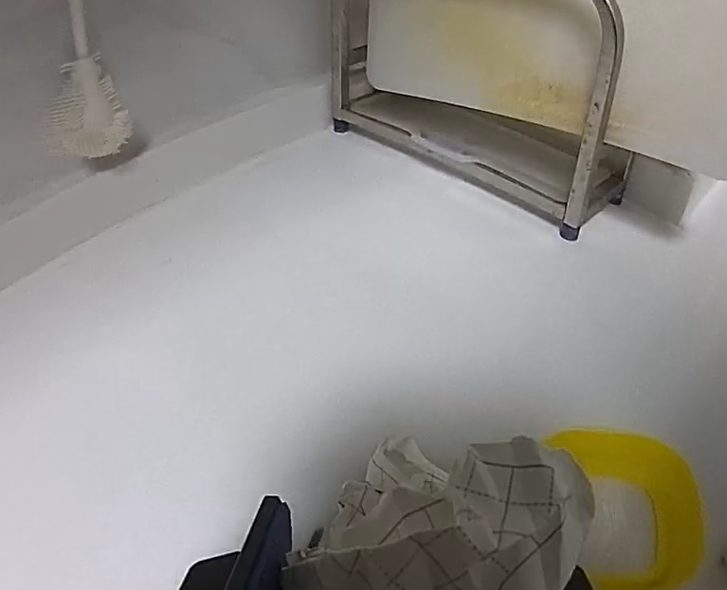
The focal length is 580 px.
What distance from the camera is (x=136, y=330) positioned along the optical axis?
28.6cm

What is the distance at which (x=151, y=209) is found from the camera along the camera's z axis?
37.5 cm

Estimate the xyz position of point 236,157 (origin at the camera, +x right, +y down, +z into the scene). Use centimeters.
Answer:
(-9.3, -10.2, 41.2)

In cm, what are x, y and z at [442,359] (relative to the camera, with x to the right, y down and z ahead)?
(3.7, 3.0, 27.2)

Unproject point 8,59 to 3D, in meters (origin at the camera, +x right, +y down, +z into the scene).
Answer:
(-0.196, -0.137, 0.260)

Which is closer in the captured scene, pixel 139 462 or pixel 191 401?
pixel 139 462

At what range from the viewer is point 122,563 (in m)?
0.190

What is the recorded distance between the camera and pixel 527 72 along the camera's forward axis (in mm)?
324

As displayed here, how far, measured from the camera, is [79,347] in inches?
10.91

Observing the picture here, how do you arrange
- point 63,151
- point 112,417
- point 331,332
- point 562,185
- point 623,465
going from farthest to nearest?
point 562,185 → point 63,151 → point 331,332 → point 112,417 → point 623,465

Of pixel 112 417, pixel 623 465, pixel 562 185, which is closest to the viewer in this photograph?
pixel 623 465

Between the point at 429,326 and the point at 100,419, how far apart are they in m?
0.166

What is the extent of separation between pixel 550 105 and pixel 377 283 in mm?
149

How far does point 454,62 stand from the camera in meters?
0.360

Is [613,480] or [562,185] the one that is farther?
[562,185]

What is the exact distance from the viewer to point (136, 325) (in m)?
0.290

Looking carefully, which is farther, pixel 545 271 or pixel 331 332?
pixel 545 271

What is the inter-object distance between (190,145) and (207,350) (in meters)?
0.173

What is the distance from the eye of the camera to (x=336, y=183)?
15.63 inches

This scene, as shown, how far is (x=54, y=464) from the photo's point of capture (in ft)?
0.730

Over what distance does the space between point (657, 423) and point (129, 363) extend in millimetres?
256

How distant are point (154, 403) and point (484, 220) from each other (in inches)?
9.01

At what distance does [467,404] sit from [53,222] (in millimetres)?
270
